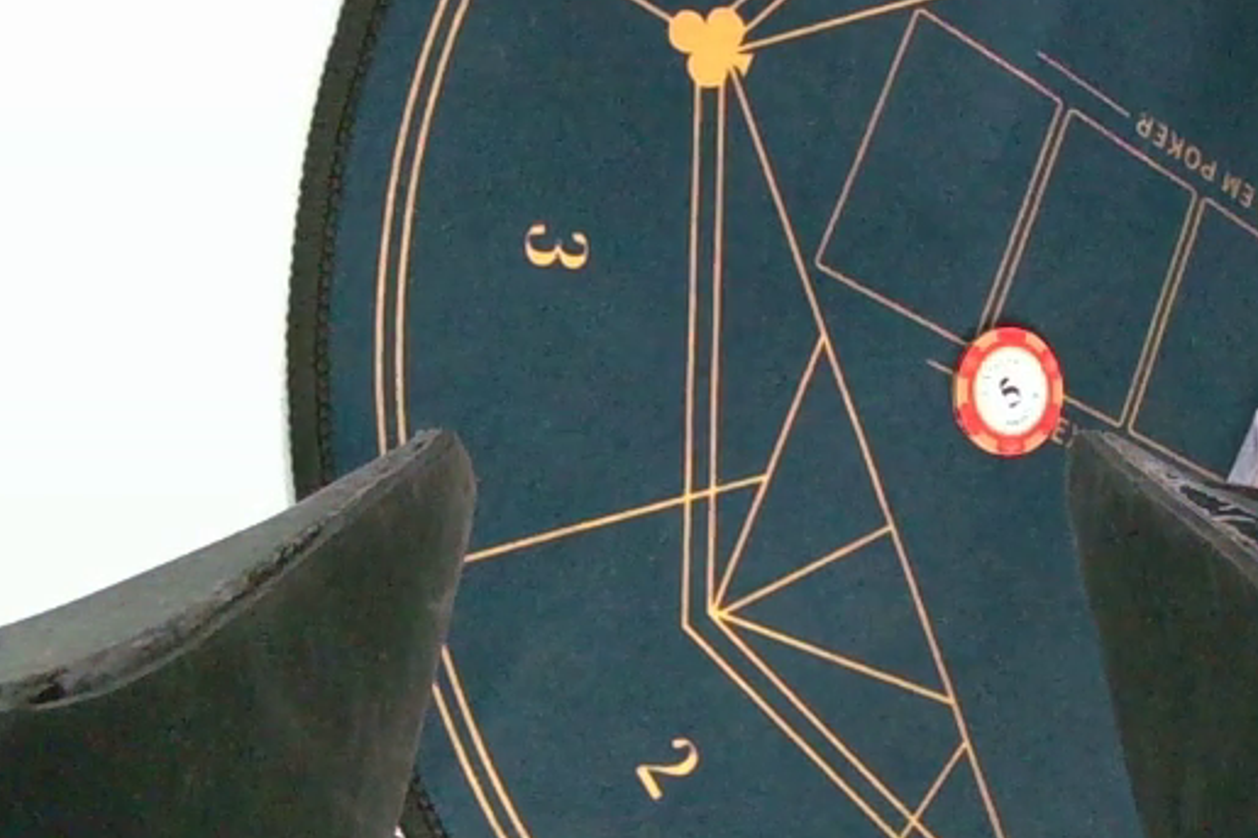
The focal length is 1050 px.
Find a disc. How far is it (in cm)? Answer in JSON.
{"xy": [1007, 375], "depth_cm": 32.9}
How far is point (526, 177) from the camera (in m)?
0.274
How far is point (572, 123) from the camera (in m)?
0.280
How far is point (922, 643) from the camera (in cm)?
31.6
